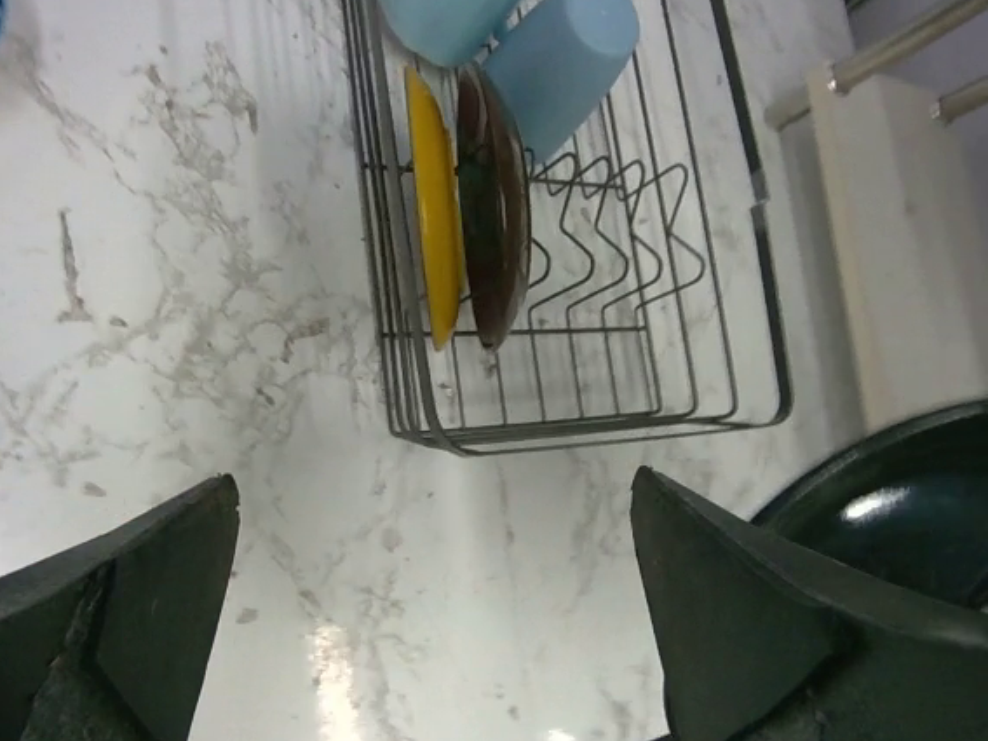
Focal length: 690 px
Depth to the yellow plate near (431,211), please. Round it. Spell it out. twelve inches
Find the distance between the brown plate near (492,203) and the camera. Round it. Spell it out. thirteen inches
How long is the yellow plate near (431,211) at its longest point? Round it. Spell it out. five inches
